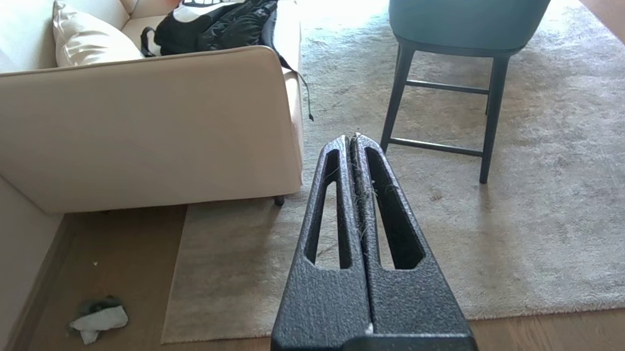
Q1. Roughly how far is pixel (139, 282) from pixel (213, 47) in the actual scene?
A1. From pixel (139, 282) to pixel (213, 47) it is 0.78 m.

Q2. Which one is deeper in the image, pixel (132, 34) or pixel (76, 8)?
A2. Between pixel (76, 8) and pixel (132, 34), the object deeper in the scene is pixel (132, 34).

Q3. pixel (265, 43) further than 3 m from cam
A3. No

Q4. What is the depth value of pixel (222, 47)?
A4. Pixel (222, 47) has a depth from the camera of 1.19 m.

